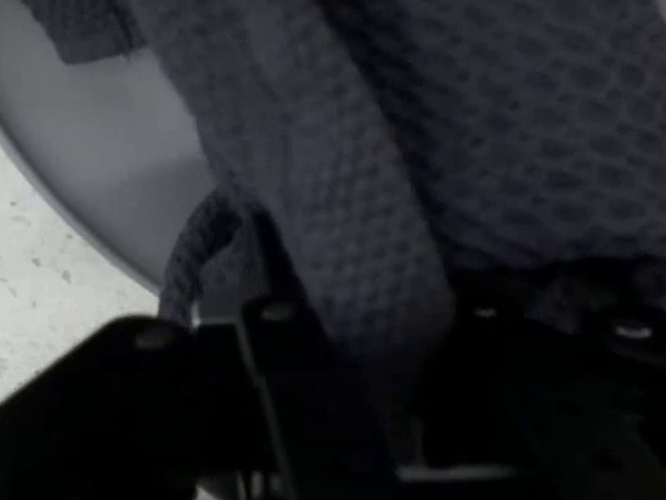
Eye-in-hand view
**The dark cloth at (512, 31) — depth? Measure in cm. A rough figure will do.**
About 13 cm.

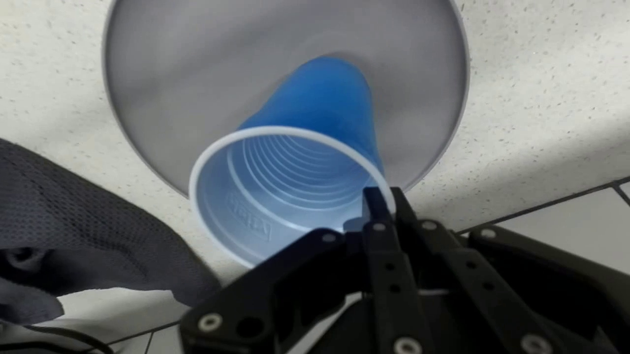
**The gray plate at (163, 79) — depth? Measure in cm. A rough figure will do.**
About 27 cm.

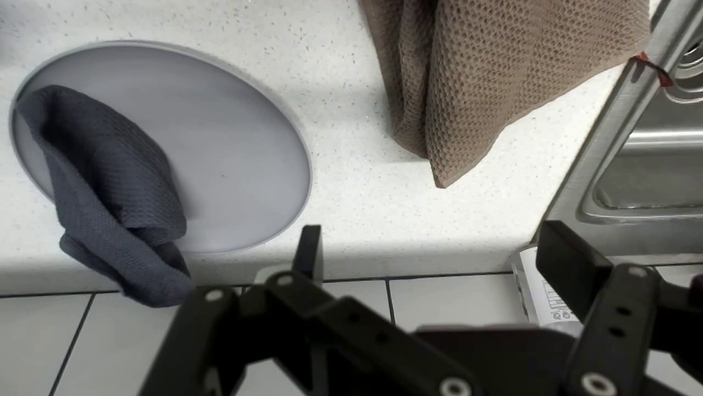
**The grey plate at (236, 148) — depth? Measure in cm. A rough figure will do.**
About 39 cm.

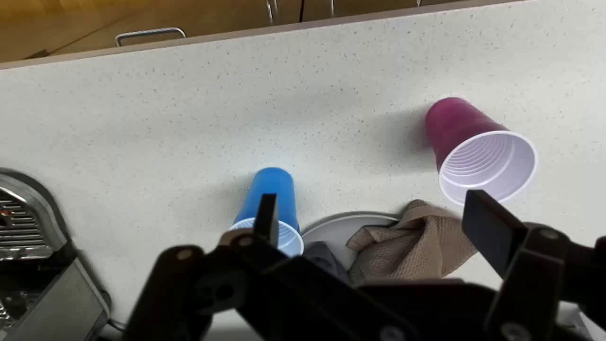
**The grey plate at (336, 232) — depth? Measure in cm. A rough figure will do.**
About 55 cm.

